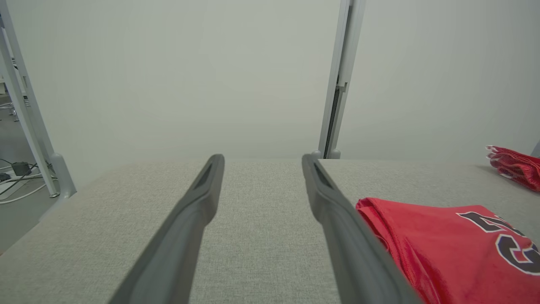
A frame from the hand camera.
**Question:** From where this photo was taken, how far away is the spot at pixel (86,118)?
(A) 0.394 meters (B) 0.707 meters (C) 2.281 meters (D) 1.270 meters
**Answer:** (B)

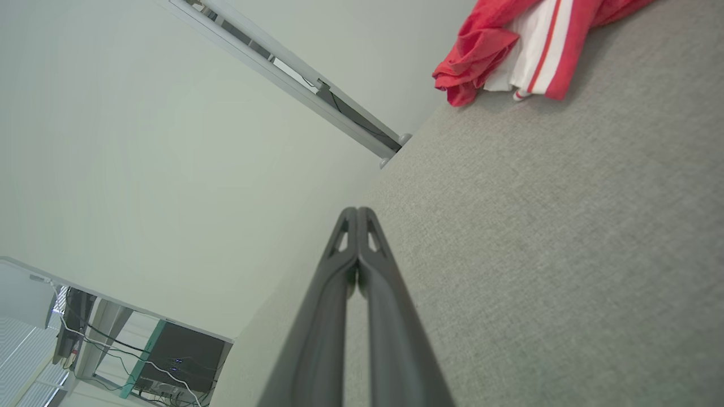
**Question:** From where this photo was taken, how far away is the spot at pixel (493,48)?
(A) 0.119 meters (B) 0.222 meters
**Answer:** (B)

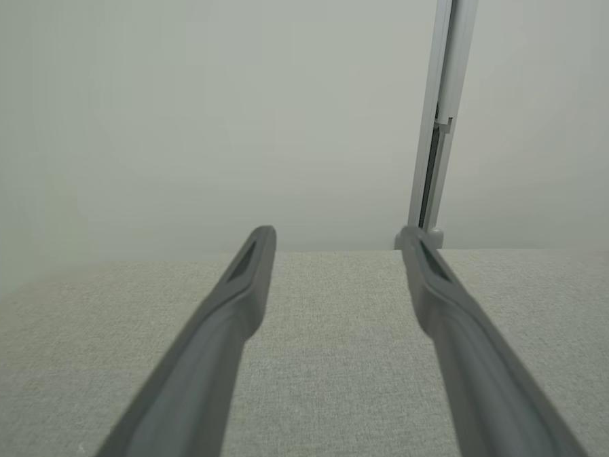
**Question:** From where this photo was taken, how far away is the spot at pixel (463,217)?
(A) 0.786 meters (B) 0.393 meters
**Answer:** (A)

